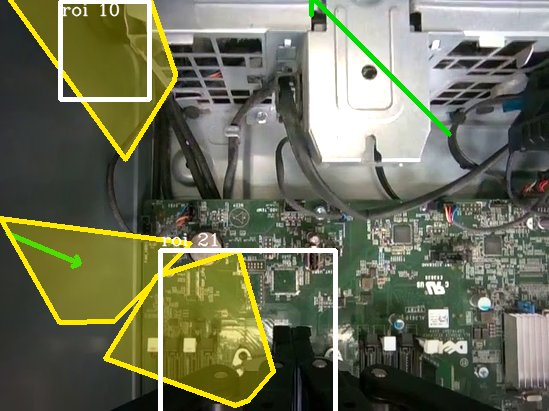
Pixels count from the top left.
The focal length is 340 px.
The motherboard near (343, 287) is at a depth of 8.3 inches.
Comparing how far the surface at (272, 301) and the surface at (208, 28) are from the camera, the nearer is the surface at (208, 28).
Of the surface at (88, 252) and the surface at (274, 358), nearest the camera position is the surface at (274, 358).
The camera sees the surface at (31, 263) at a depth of 4.6 inches.
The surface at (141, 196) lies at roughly 8.3 inches from the camera.
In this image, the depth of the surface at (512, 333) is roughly 8.0 inches.
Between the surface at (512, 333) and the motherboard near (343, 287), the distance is 4.1 inches.
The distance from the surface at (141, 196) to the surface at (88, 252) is 2.5 inches.
